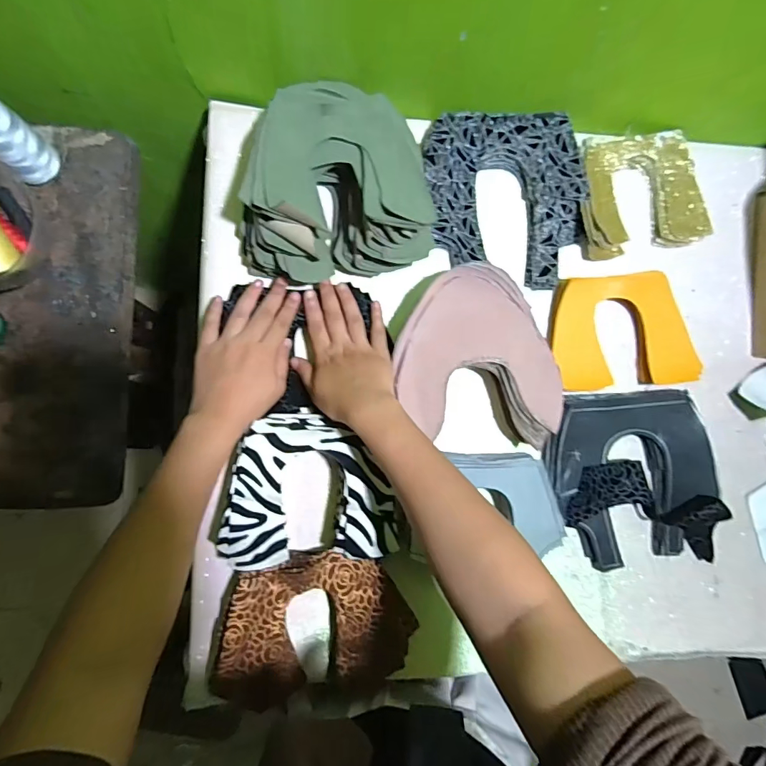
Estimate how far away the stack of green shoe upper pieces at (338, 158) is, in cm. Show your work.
Endpoints: (317, 81), (317, 284)
True span ≈ 20.2 cm
Span in pixels = 284 - 81 = 203 px
Focal length ≈ 440 px
Distance = focal length * true span / span in pixels = 440 * 20.2 / 203 = 43.8 cm
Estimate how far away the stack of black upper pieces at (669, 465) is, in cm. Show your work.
Endpoints: (550, 479), (718, 479)
True span ≈ 18.4 cm
Span in pixels = 718 - 550 = 168 px
Distance = focal length * true span / span in pixels = 440 * 18.4 / 168 = 48.2 cm
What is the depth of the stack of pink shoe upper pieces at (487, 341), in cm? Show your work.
Endpoints: (434, 274), (434, 440)
True span ≈ 17.3 cm
Span in pixels = 440 - 274 = 166 px
Distance = focal length * true span / span in pixels = 440 * 17.3 / 166 = 45.9 cm
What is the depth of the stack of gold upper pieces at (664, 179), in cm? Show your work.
Endpoints: (581, 211), (708, 211)
True span ≈ 14.8 cm
Span in pixels = 708 - 581 = 127 px
Distance = focal length * true span / span in pixels = 440 * 14.8 / 127 = 51.3 cm
